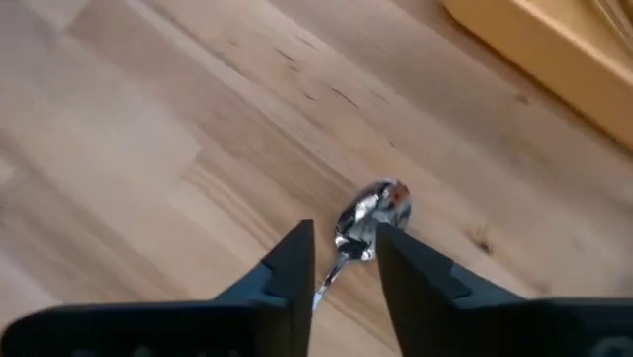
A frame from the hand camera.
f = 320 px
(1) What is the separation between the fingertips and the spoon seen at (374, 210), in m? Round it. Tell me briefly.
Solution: The gap between the jaw tips and the spoon seen at (374, 210) is about 0.06 metres.
